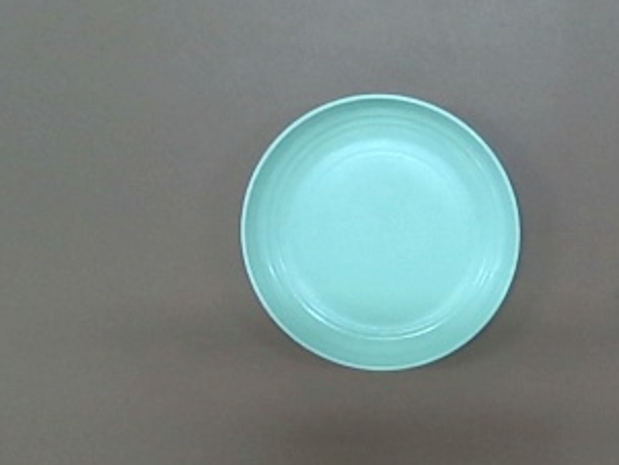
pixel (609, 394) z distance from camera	58 cm
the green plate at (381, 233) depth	59 cm
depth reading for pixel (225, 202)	61 cm
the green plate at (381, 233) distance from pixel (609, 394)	22 cm
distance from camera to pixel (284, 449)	63 cm
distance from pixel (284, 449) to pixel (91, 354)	17 cm
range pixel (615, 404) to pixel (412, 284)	19 cm
